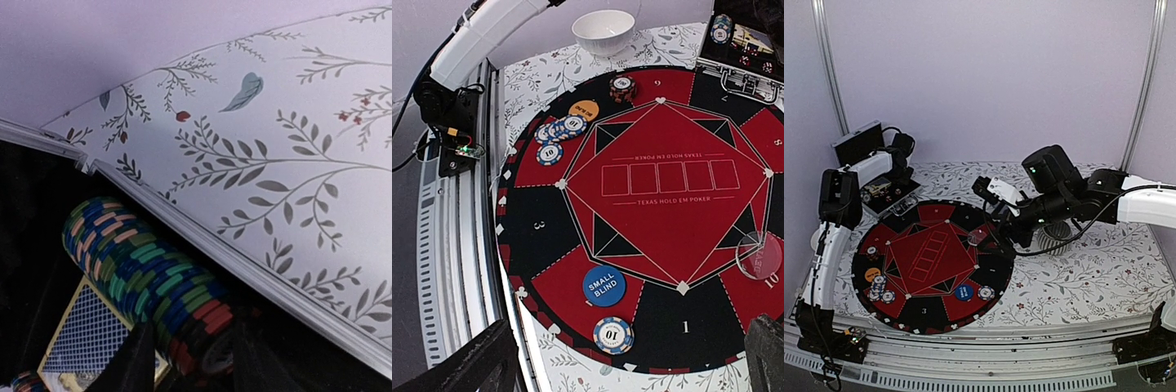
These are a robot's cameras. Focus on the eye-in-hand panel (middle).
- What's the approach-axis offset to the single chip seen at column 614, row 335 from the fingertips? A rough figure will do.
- About 5 inches, forward only.
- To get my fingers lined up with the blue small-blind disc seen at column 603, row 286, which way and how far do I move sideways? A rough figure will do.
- About 1 inch left.
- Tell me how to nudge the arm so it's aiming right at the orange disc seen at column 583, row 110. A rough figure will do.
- Approximately 3 inches left and 1 inch up.
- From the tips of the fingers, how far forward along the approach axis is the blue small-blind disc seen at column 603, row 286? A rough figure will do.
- Looks like 7 inches.
